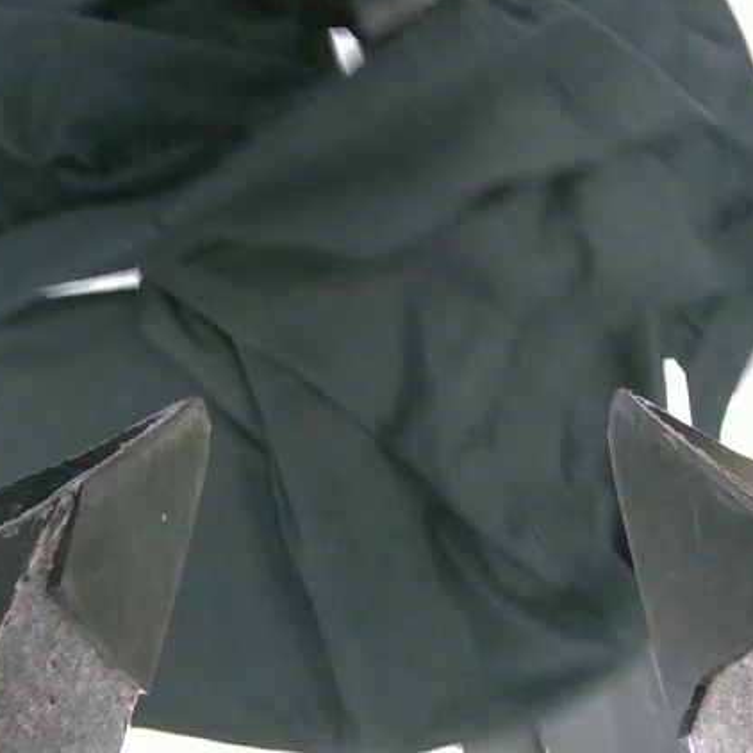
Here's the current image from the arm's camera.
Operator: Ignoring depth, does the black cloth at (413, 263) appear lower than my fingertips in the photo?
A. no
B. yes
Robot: A
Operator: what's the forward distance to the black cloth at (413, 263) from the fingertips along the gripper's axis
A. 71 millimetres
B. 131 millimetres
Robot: B
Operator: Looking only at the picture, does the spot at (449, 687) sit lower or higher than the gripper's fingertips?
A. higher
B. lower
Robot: B
